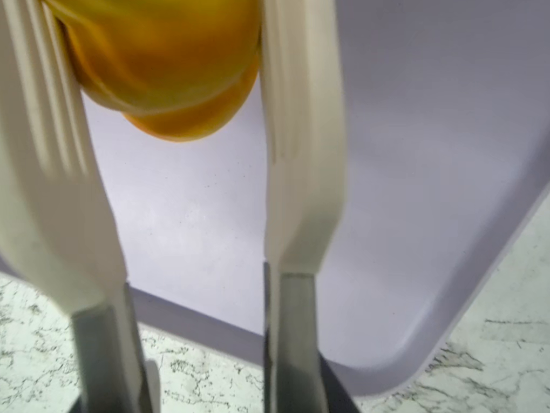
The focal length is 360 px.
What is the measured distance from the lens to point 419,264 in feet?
0.644

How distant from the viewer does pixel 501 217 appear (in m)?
0.188

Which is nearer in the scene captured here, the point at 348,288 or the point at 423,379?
the point at 348,288

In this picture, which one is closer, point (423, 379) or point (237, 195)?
point (237, 195)

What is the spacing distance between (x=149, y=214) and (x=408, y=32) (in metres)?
0.135

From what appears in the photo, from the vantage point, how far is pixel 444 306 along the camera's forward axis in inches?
8.02

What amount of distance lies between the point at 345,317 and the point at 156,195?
11.4 centimetres

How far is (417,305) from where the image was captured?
8.12 inches

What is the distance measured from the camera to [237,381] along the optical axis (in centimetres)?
22.0

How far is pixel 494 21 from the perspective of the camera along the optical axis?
15.2 cm

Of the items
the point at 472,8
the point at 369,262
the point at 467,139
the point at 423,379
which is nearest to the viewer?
the point at 472,8

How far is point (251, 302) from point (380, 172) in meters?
0.088

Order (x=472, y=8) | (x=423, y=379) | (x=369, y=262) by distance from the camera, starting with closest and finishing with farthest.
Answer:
1. (x=472, y=8)
2. (x=369, y=262)
3. (x=423, y=379)

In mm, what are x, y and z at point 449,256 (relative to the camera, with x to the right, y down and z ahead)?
(82, 20, 196)

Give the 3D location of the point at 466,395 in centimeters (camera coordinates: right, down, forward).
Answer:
(10.4, 9.6, 24.1)

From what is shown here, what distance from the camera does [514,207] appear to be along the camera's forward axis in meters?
0.185

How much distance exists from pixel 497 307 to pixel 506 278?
1.6 centimetres

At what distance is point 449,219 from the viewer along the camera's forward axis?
18.7cm

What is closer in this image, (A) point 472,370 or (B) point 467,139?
(B) point 467,139

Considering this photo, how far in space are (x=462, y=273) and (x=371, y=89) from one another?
99 mm

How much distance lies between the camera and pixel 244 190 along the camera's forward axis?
0.169 metres

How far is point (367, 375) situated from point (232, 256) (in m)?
0.099

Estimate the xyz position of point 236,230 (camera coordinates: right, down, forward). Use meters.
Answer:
(-0.020, 0.010, 0.176)
